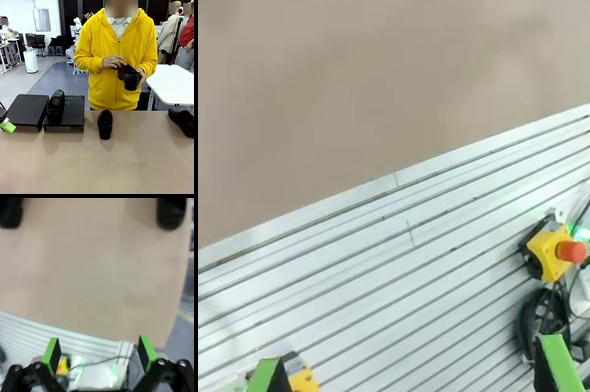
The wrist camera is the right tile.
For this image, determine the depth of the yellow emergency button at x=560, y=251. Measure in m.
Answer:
0.708 m
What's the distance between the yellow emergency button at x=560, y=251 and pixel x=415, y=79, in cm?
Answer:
40.8 cm
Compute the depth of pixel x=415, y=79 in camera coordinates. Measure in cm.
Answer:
47.0 cm
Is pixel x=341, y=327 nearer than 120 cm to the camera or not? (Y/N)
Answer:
Y
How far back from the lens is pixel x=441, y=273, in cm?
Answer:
67.6 cm
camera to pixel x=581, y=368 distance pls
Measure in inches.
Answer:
34.3 in
